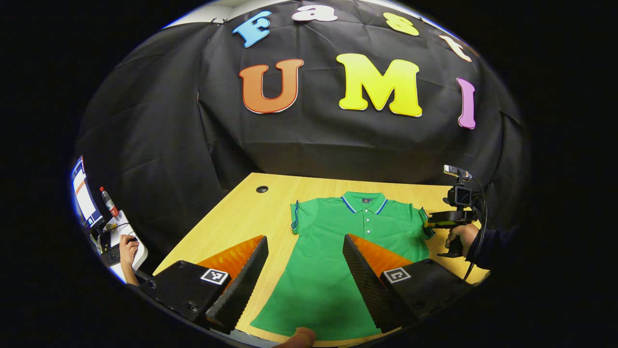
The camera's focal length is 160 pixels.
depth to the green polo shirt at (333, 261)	0.317 m
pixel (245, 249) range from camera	0.111 m
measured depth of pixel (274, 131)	0.635 m
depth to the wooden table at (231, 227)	0.424 m
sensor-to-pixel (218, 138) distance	0.676 m
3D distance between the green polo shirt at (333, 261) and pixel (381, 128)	0.542 m
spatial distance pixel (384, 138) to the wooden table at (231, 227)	0.662 m
